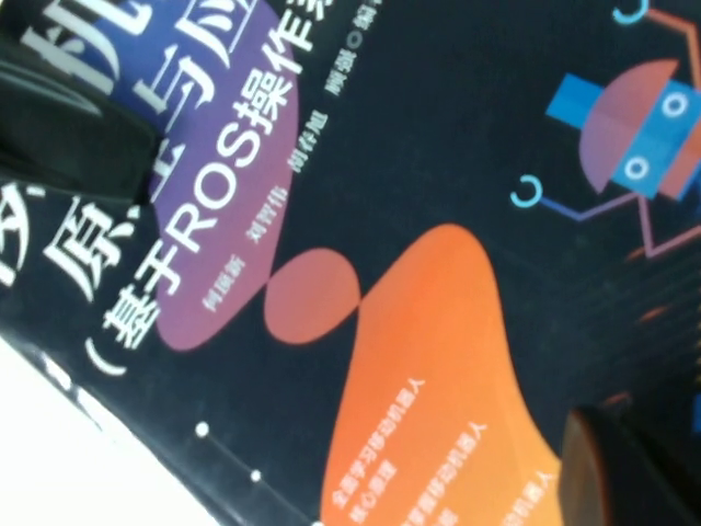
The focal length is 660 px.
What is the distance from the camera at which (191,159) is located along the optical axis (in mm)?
179

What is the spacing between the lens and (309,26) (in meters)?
0.163

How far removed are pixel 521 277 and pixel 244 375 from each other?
73 millimetres

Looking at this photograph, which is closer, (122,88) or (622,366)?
(622,366)

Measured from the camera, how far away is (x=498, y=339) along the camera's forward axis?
134 millimetres

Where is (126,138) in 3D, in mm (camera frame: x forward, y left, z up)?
(183, 61, 38)

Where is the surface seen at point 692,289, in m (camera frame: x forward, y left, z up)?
(0.118, -0.060, -0.002)

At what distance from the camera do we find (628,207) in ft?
0.405

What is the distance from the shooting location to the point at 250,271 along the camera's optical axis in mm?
167

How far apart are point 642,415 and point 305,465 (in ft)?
0.242

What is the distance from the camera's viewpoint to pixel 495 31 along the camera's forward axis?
138mm

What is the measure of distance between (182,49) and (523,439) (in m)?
0.134

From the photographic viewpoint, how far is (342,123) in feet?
0.512

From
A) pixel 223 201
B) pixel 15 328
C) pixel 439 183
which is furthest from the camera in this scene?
pixel 15 328

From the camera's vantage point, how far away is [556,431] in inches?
5.00

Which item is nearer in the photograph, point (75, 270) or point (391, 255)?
point (391, 255)

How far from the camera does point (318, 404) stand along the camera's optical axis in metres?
0.154

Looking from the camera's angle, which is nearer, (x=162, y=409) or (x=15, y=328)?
(x=162, y=409)

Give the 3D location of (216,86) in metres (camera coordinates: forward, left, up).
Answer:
(0.177, 0.035, 0.051)

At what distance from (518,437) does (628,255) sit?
4.0cm

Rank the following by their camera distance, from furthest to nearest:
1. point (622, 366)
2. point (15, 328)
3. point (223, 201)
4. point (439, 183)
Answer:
point (15, 328) → point (223, 201) → point (439, 183) → point (622, 366)

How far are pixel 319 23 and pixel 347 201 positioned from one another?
4.5 cm

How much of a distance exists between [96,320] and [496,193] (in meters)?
0.121
